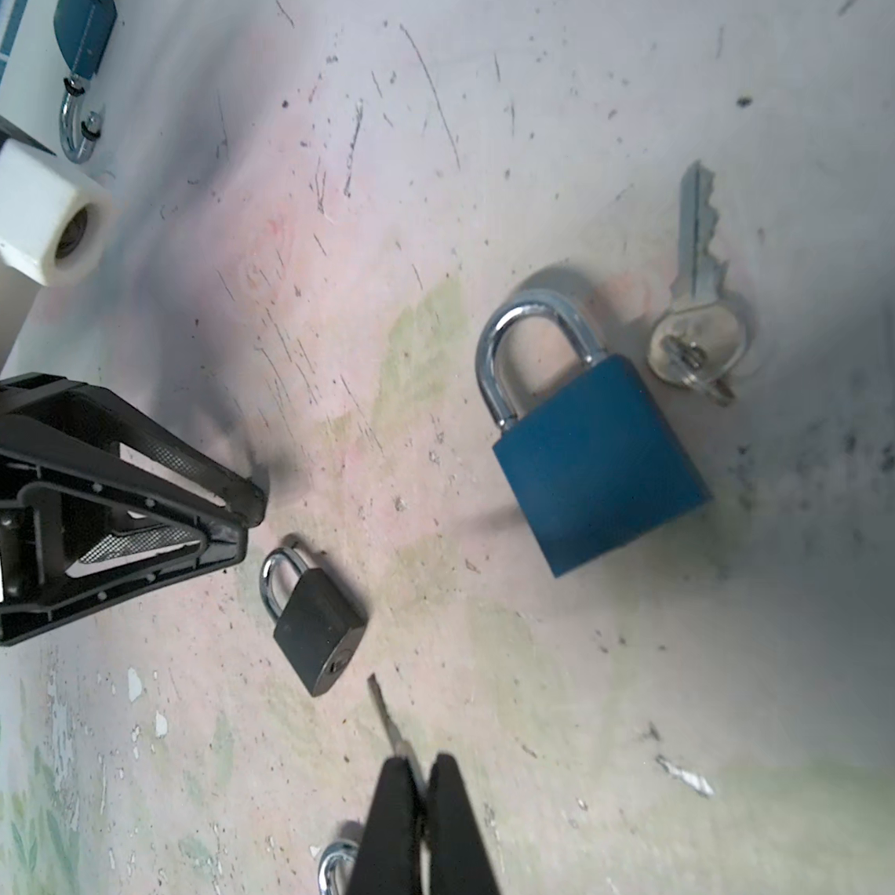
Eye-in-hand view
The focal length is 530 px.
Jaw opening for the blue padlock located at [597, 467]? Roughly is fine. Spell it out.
four centimetres
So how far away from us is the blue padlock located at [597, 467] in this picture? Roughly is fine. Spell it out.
twelve centimetres
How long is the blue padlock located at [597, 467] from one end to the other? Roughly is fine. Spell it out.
six centimetres
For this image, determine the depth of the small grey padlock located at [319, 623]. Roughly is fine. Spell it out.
eighteen centimetres
